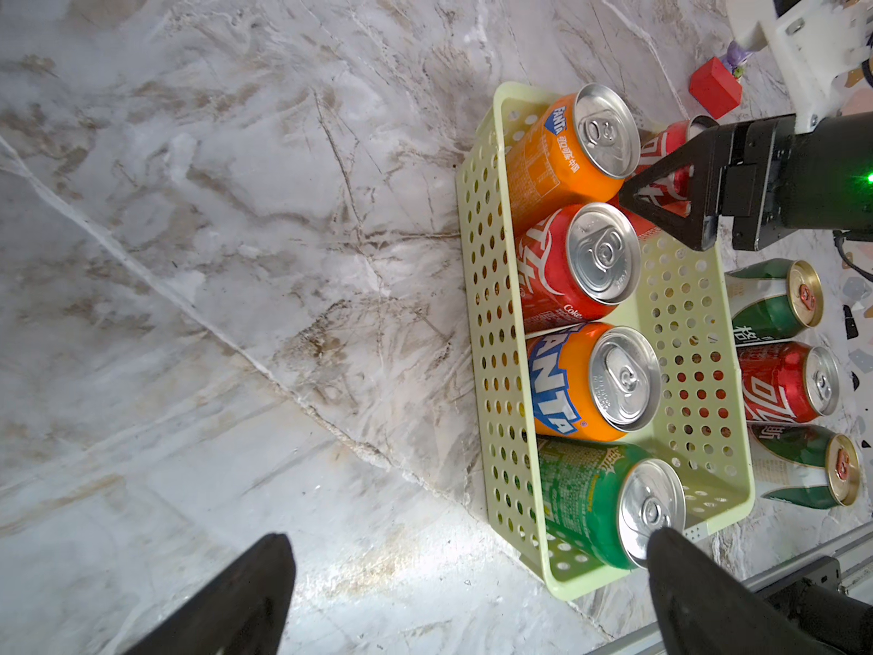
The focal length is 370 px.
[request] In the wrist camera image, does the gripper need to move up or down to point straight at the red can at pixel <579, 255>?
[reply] Up
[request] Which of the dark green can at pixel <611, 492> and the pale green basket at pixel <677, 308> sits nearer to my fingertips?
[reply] The dark green can
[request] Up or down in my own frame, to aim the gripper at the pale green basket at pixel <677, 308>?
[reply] Down
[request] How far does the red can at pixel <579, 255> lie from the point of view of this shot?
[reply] About 19.9 cm
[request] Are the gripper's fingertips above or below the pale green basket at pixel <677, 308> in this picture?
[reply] Below
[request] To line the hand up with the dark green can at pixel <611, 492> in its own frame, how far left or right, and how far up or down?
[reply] Right: 7.5 cm, down: 6.5 cm
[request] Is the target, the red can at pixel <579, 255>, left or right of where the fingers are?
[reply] Right
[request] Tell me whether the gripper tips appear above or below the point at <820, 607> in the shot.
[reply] Above
